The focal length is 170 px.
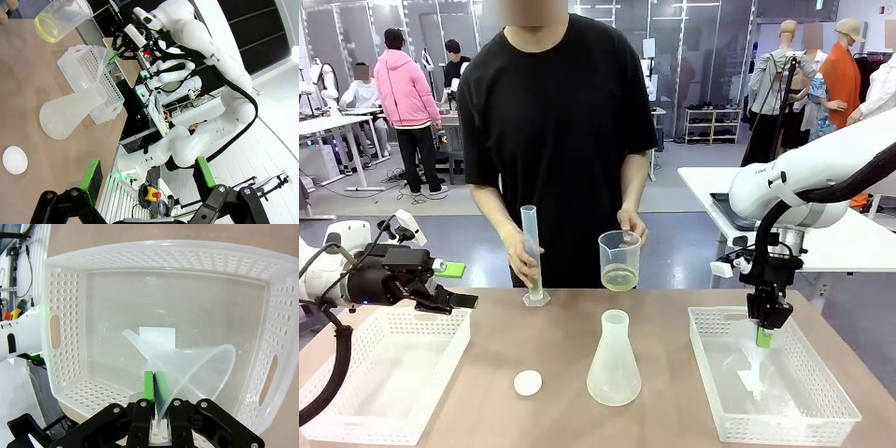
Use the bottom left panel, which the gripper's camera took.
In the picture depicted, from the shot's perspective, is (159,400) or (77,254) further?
(77,254)

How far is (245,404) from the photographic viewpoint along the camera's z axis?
0.614 ft

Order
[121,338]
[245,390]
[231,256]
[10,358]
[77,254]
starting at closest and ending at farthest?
1. [231,256]
2. [77,254]
3. [245,390]
4. [121,338]
5. [10,358]

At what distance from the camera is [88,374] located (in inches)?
11.72

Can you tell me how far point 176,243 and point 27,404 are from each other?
9.146 ft

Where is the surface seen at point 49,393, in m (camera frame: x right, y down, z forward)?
(-1.305, 0.705, 1.830)

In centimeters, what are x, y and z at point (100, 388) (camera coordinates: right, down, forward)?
(-8.6, 8.4, 27.1)

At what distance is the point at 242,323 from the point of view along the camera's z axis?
177 millimetres

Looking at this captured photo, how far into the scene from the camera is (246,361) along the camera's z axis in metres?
0.185

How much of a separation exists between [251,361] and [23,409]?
9.266 feet

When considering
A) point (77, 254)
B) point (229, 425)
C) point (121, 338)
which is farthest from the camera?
point (121, 338)

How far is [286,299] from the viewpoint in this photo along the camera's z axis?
0.359 ft

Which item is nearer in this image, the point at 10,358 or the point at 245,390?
the point at 245,390

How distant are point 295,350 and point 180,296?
14.2 cm

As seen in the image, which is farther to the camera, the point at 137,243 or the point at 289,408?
the point at 289,408

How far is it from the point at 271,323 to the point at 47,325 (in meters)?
0.285

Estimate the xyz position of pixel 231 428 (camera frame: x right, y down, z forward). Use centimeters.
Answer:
(4.5, 5.0, 7.8)

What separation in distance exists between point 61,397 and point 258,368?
28.5 cm

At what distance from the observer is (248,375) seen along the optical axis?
0.187 metres

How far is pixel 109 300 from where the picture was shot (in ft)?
0.797

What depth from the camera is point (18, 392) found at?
176.9cm

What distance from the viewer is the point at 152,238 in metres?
0.195

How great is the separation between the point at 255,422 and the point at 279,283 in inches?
5.59
